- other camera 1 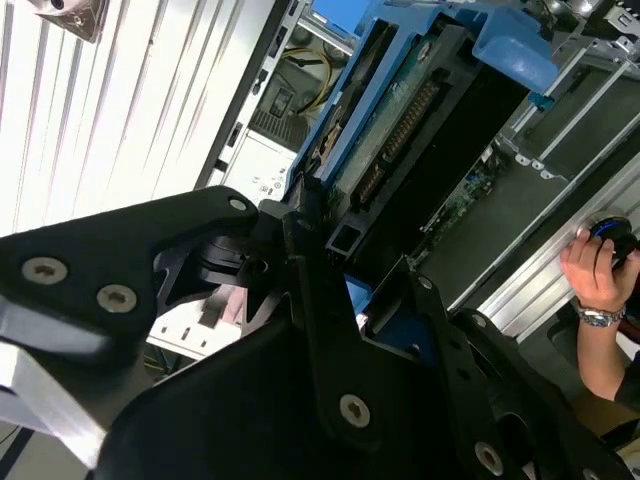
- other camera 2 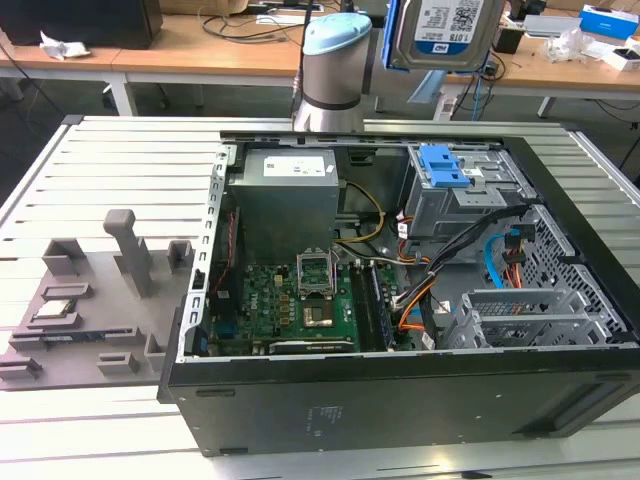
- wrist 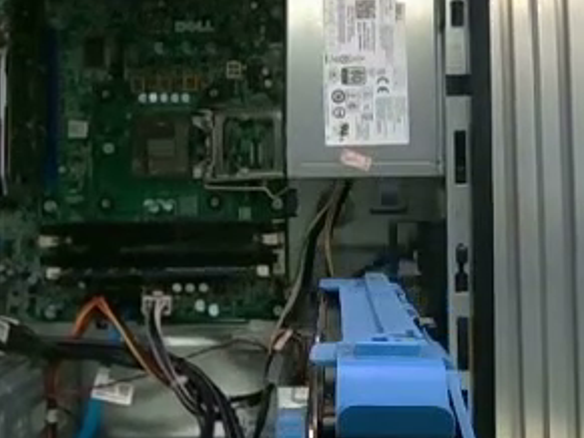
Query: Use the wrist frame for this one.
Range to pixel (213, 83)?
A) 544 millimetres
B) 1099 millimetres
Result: A) 544 millimetres
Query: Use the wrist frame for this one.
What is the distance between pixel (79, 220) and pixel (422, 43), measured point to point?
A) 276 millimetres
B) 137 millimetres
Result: A) 276 millimetres
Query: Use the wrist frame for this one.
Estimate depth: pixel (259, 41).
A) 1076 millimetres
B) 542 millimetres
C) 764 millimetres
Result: B) 542 millimetres
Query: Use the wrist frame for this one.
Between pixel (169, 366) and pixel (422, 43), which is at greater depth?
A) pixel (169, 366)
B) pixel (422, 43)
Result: A) pixel (169, 366)
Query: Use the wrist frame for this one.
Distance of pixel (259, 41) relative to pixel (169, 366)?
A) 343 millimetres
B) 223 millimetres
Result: B) 223 millimetres
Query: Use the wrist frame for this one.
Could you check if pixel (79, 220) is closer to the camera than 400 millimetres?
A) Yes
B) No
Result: B) No
